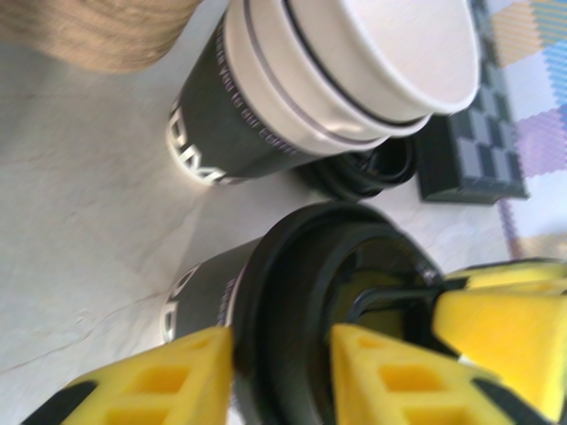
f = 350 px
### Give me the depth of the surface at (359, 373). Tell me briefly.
About 6.6 cm from the camera.

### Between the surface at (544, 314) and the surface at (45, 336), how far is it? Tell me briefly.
Best guess: 18.9 cm.

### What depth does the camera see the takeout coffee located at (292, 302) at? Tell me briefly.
Looks like 9.5 cm.

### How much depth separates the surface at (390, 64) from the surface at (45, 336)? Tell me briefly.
Roughly 6.0 cm farther from the camera.

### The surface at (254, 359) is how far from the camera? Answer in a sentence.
I'd say 9.2 cm.

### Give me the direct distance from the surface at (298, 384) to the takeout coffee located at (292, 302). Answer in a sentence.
I get 2.0 cm.

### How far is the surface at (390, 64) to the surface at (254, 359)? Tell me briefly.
Roughly 8.7 cm in a straight line.

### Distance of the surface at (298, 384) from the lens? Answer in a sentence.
The camera is 8.8 cm from the surface at (298, 384).

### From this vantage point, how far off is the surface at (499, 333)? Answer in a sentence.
I'd estimate 10.3 cm.

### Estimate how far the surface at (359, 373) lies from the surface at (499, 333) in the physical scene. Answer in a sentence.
They're about 6.3 cm apart.

